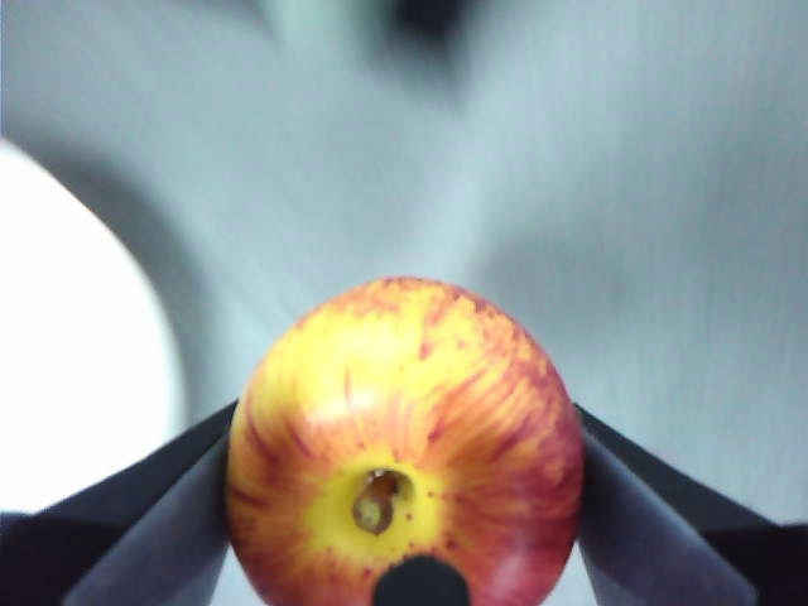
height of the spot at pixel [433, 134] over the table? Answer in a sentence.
It's 0.000 m up.
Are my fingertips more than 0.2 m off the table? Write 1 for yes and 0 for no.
0
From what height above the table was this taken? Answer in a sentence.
It's 0.240 m up.
